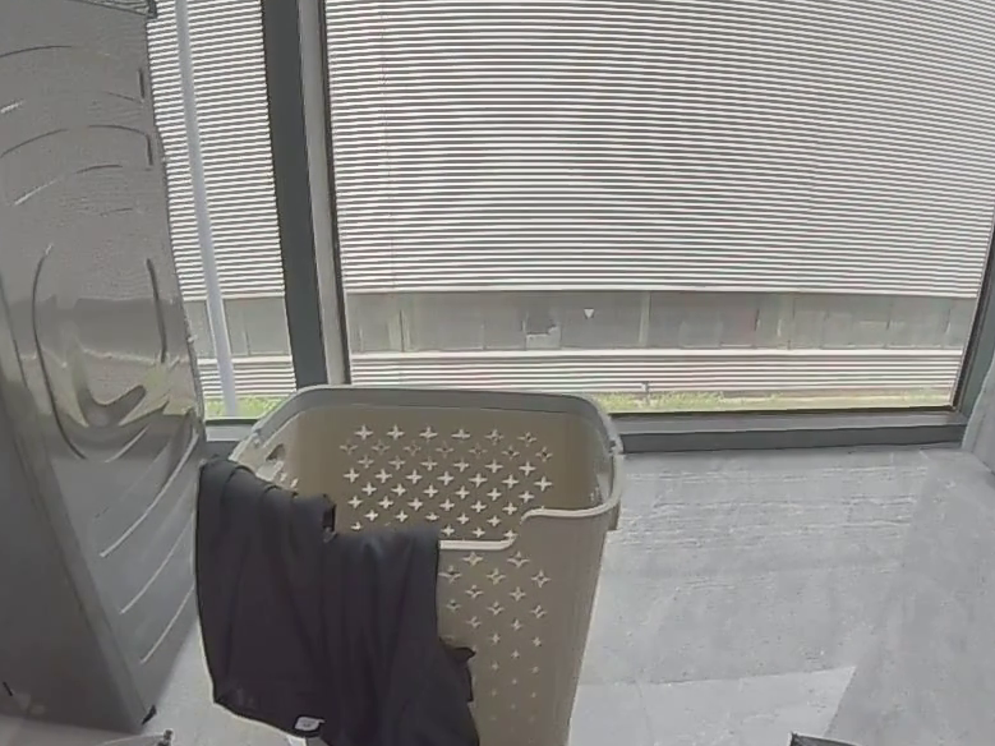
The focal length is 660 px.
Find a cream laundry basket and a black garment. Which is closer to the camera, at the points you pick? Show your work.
Cream laundry basket: at (538, 456), depth: about 78.5 cm
Black garment: at (334, 629), depth: about 56.9 cm
Compare the depths: 56.9 < 78.5
Closer to the camera: black garment
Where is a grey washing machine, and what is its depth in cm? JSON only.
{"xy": [53, 276], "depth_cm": 56.6}
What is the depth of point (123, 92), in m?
0.668
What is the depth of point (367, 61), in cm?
109.8
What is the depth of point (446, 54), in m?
1.093
